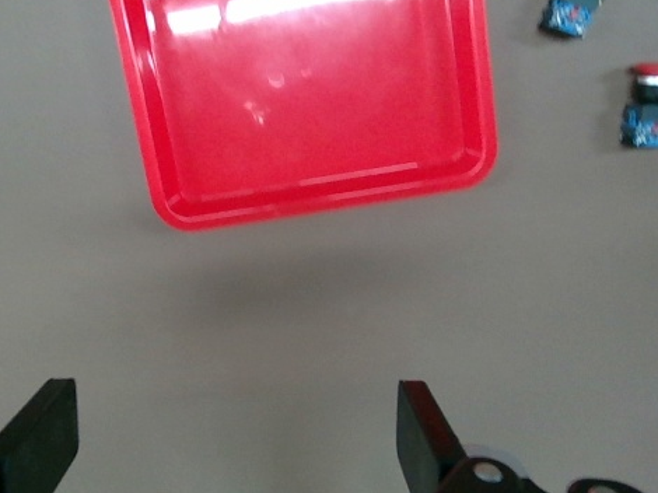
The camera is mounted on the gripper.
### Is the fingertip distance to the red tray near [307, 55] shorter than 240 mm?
no

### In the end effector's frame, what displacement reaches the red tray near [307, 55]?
42 mm right, then 156 mm up, then 368 mm forward

